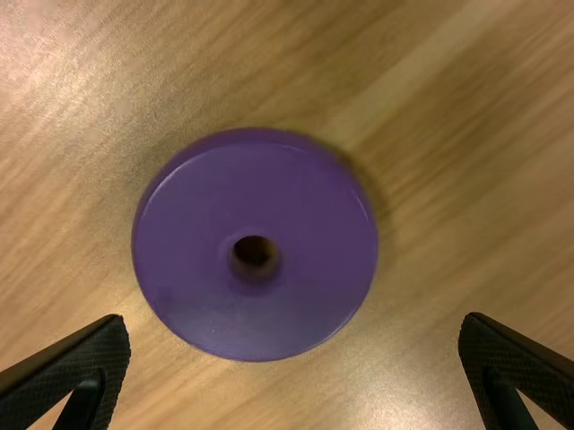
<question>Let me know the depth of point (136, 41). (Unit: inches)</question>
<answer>4.1 in or so.</answer>
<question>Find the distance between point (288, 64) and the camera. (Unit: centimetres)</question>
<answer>Its depth is about 10.8 cm.</answer>
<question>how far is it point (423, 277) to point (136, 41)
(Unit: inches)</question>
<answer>Around 4.9 in.</answer>
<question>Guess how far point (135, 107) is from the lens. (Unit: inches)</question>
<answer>Its depth is about 4.3 in.</answer>
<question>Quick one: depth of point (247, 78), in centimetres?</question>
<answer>Roughly 10.9 cm.</answer>
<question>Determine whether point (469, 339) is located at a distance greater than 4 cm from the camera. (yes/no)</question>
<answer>Yes.</answer>
